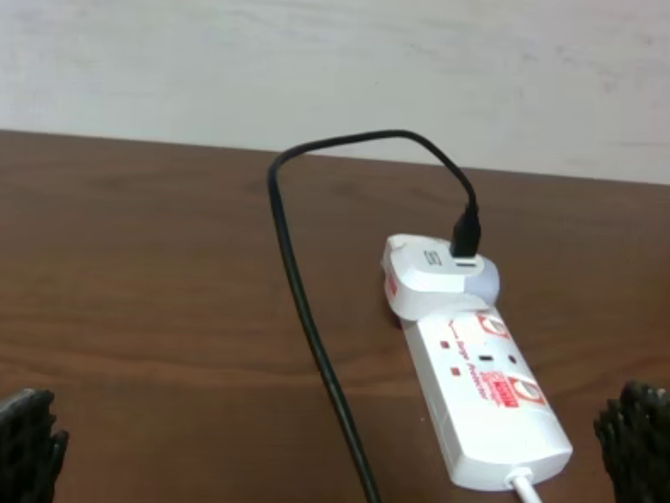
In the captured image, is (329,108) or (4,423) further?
(329,108)

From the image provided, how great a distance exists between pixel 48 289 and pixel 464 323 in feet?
0.91

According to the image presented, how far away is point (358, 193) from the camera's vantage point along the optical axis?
54.2 cm

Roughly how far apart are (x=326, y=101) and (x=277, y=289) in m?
0.28

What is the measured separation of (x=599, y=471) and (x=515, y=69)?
0.58 m

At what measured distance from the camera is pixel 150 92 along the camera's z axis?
1.859 feet

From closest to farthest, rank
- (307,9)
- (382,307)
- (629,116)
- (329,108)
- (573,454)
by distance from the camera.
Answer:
(573,454) → (382,307) → (307,9) → (329,108) → (629,116)

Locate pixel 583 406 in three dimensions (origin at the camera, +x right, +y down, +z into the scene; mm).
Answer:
(151, 94, 341)

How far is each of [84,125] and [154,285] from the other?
288 mm

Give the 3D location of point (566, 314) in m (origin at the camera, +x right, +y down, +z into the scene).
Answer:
(0.172, 0.047, 0.418)

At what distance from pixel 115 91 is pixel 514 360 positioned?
1.529ft

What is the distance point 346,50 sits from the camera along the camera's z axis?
1.858 feet

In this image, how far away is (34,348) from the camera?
1.053 ft

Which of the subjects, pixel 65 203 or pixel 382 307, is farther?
pixel 65 203

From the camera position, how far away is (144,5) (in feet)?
1.71

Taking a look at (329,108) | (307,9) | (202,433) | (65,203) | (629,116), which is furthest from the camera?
(629,116)

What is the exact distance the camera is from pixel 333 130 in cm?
61.4

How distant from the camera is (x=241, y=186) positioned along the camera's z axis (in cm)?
52.5

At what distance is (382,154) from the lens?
2.072ft

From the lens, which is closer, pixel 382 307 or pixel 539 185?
pixel 382 307

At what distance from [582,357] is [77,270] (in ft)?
1.17

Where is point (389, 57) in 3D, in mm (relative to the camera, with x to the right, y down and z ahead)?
(57, -203, 574)

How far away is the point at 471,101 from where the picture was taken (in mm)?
612
